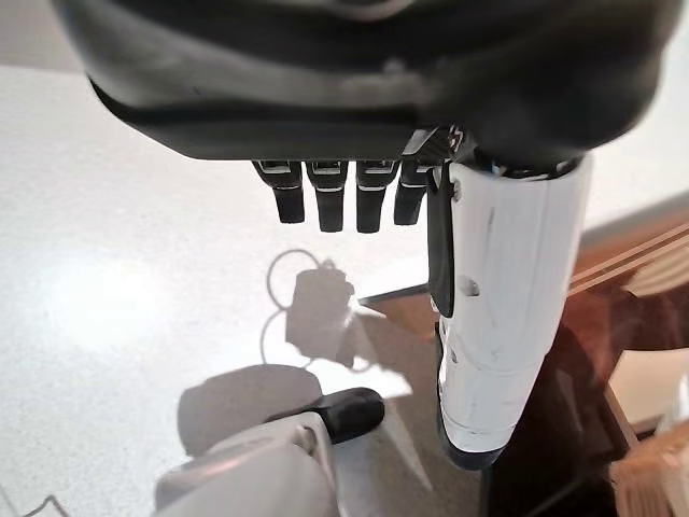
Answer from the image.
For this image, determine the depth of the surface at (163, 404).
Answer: about 19.8 in
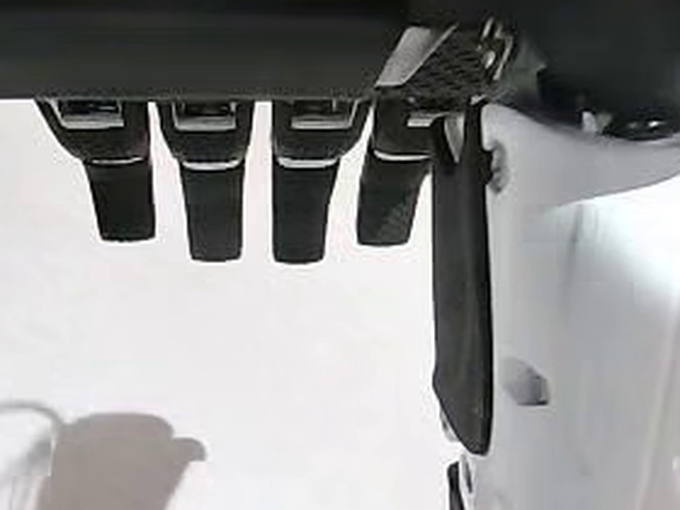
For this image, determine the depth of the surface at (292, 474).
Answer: about 24.0 in
